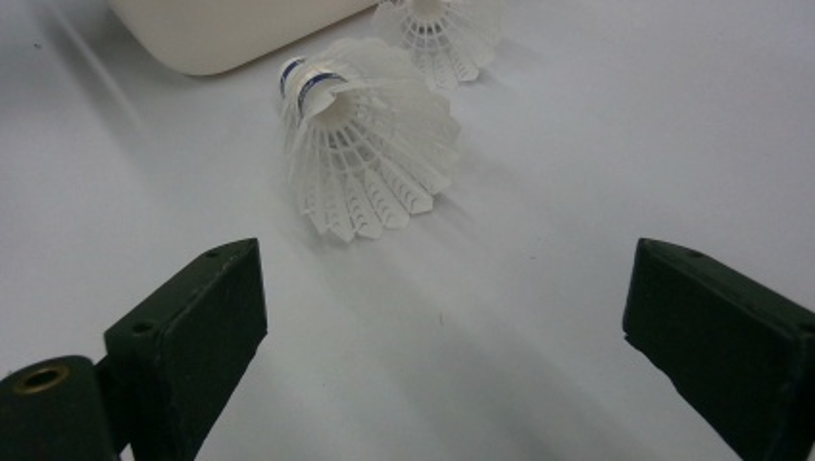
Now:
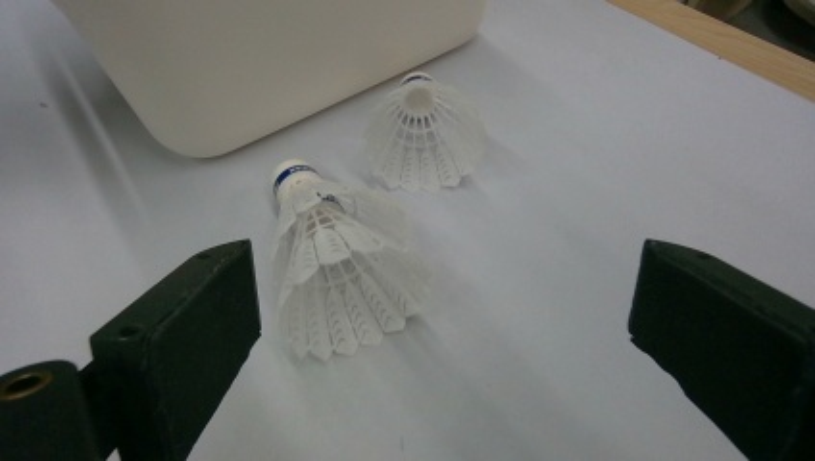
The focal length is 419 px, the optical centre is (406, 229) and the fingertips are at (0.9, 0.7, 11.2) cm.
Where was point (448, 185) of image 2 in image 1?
[466, 80]
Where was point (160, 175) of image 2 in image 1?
[161, 98]
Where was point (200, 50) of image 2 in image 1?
out of view
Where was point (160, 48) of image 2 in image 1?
out of view
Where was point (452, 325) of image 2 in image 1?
[484, 205]
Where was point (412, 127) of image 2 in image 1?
[422, 34]
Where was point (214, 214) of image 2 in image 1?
[220, 126]
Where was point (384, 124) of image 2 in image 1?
[394, 33]
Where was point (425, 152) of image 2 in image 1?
[438, 55]
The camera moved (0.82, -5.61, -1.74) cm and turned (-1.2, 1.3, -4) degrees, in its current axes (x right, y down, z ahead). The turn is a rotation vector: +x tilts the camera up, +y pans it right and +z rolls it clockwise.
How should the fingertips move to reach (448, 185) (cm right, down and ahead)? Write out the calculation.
In image 1: (466, 80)
Lens distortion: small
With the camera's turn undone = (466, 80) rotated by (1.2, -1.3, 4) degrees = (467, 75)
Shift in y = 75 − 185 = -110 px
Pixels from centre = 75 − 229 = -154 px
Depth = (focal length × move down − pixels from centre × move ahead) / shift = (419 × (-5.61) − (-154) × (-1.74)) / (-110) = (-2350.59 − 267.96) / (-110) = -2618.55 / (-110) = 23.8 cm
Right of the camera = (x − centre x) × depth / focal length = (448 − 406) × 23.8 / 419 = 2.4 cm
Down from the camera = (y − centre y) × depth / focal length = (185 − 229) × 23.8 / 419 = -2.5 cm
Offset = (right, down, depth) − fingertips = (2.4, -2.5, 23.8) − (0.9, 0.7, 11.2) = (1.5, -3.2, 12.6) cm
If I closed now, would that point be between the fingertips? no
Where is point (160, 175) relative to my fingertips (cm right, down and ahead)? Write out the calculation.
In image 1: (161, 98)
Lens distortion: small
With the camera's turn undone = (161, 98) rotated by (1.2, -1.3, 4) degrees = (157, 69)
Shift in y = 69 − 175 = -106 px
Pixels from centre = 69 − 229 = -160 px
Depth = (focal length × move down − pixels from centre × move ahead) / shift = (419 × (-5.61) − (-160) × (-1.74)) / (-106) = (-2350.59 − 278.4) / (-106) = -2628.99 / (-106) = 24.8 cm
Right of the camera = (x − centre x) × depth / focal length = (160 − 406) × 24.8 / 419 = -14.6 cm
Down from the camera = (y − centre y) × depth / focal length = (175 − 229) × 24.8 / 419 = -3.2 cm
Offset = (right, down, depth) − fingertips = (-14.6, -3.2, 24.8) − (0.9, 0.7, 11.2) = (-15.5, -3.9, 13.6) cm
If I closed now, would that point be between the fingertips? no
